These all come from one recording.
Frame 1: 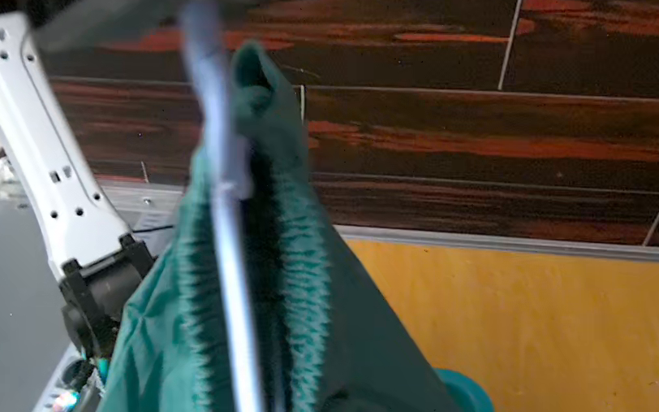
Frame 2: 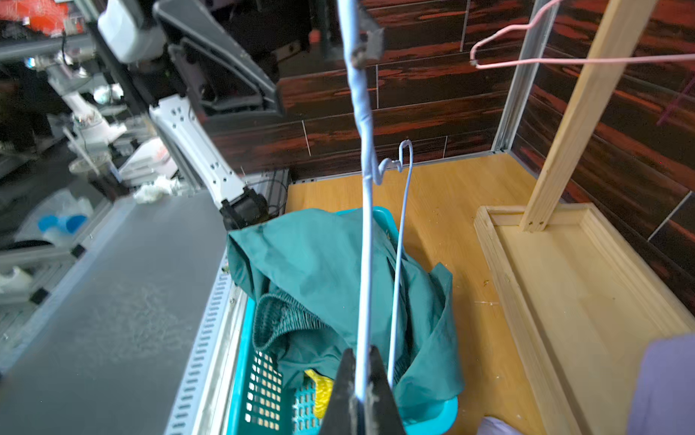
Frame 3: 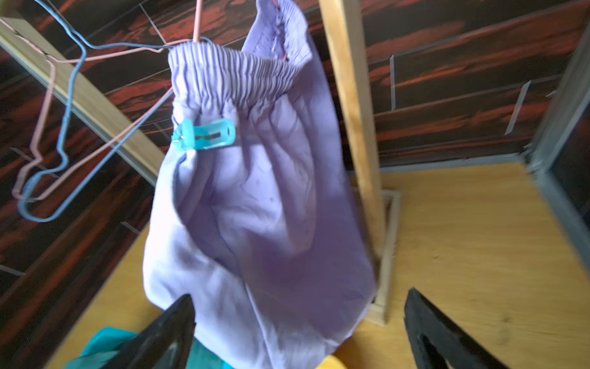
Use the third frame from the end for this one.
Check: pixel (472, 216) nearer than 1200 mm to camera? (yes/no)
Yes.
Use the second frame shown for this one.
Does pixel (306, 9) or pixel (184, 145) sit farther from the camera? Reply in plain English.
Of pixel (306, 9) and pixel (184, 145), the more distant from the viewpoint is pixel (184, 145).
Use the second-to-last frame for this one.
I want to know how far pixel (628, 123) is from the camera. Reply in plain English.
Looking through the camera, pixel (628, 123) is about 472 mm away.
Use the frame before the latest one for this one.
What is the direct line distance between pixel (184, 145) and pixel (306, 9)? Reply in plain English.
The 3D distance between pixel (184, 145) and pixel (306, 9) comes to 375 mm.
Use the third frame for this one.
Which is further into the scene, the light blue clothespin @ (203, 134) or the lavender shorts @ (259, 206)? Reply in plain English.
For the light blue clothespin @ (203, 134) versus the lavender shorts @ (259, 206), the deeper object is the lavender shorts.
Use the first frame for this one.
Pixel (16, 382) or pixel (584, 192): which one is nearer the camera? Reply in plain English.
Between pixel (584, 192) and pixel (16, 382), the nearer to the camera turns out to be pixel (16, 382).
